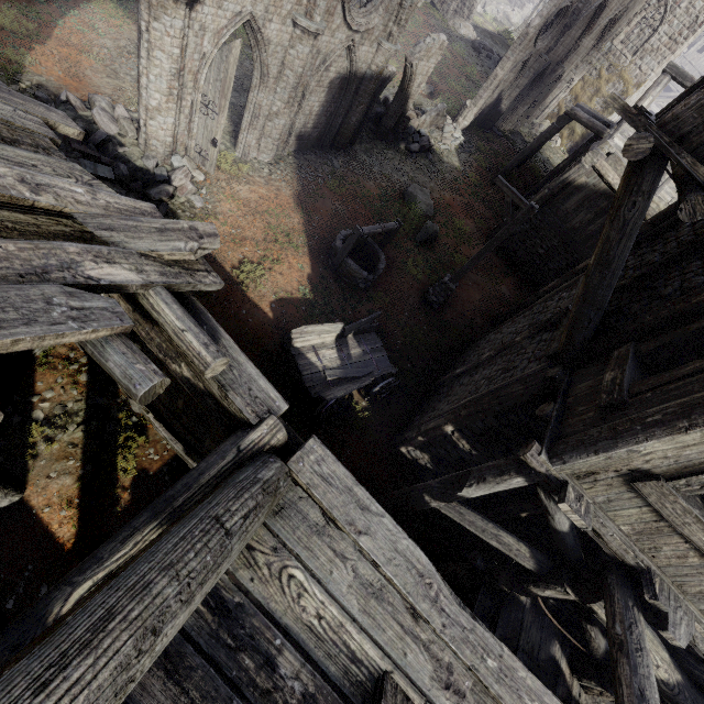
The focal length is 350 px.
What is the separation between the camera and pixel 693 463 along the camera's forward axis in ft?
12.5

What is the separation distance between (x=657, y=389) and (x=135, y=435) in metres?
8.80

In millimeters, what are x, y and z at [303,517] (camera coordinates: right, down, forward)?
(-421, 1423, 3025)

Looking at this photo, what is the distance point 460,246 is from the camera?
645 inches

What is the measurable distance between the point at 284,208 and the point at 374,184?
5.11 meters

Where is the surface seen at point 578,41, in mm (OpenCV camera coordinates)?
(14519, -19960, 22609)

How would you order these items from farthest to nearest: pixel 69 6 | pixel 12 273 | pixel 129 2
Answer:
pixel 129 2 > pixel 69 6 > pixel 12 273

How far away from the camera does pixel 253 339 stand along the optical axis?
971 cm

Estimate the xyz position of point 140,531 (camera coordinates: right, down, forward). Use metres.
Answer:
(-1.44, 1.23, 2.40)

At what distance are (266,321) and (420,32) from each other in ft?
108

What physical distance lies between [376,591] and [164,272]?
327 centimetres

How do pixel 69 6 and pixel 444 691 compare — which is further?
pixel 69 6

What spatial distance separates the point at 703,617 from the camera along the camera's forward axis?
464 centimetres

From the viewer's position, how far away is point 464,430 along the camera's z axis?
8.24m

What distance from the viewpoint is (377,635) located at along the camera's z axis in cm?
289

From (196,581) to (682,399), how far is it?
4935 mm

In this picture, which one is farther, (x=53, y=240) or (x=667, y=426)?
(x=667, y=426)

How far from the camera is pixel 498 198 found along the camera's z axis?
20344 millimetres

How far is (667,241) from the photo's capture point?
7.68 metres

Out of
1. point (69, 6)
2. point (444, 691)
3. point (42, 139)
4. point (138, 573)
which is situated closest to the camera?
point (138, 573)

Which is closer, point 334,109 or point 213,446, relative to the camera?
point 213,446

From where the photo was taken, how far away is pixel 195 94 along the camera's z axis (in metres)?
9.59

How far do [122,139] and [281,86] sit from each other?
5010 mm
